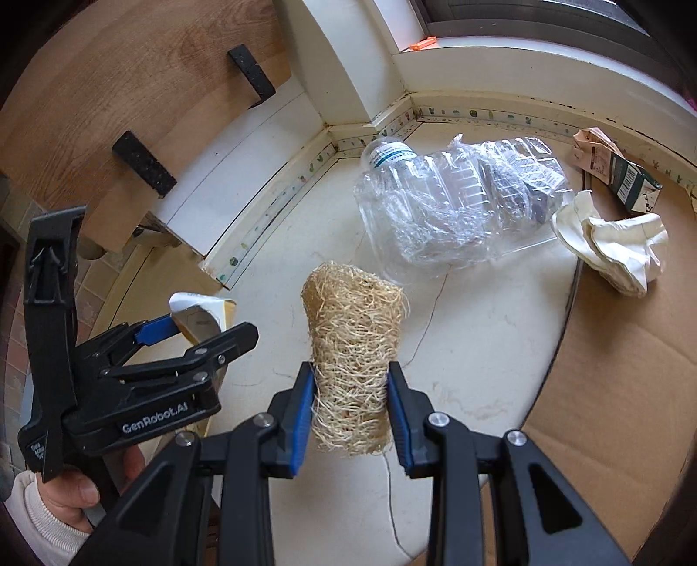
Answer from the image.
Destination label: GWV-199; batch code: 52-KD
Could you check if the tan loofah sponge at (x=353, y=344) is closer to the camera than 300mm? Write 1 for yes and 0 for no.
1
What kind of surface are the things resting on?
They are on a pale, cracked surface with a sheet of brown cardboard on the right.
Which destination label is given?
The destination label is GWV-199.
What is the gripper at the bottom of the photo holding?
A tan, fibrous roll like a loofah
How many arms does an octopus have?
An octopus has eight arms.
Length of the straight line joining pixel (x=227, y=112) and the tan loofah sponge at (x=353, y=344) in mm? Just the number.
280
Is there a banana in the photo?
No, there isn't.
